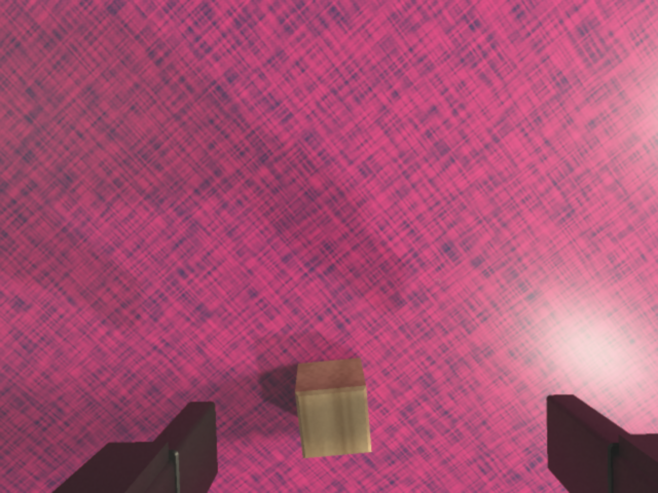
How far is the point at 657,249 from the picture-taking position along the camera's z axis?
186 millimetres

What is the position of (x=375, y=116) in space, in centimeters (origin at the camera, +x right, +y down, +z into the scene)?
(1.9, -5.4, 17.2)

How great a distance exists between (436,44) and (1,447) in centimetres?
26.9

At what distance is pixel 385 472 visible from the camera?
20.7cm

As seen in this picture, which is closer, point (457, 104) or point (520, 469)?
point (457, 104)

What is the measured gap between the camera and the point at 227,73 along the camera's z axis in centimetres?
16.7

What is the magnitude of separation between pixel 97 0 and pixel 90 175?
0.221 feet

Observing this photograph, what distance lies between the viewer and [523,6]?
0.16 metres

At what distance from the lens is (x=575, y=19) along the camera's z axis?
0.543 feet

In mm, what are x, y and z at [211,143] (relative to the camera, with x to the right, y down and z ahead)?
(-49, -43, 173)

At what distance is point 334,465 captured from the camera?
0.673 feet

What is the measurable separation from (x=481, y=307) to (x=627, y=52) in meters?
0.12

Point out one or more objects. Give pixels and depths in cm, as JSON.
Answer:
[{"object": "block", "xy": [332, 408], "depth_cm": 16.9}]

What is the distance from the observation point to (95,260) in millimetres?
182

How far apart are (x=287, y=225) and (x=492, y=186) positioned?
0.295ft

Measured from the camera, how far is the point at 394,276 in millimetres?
186
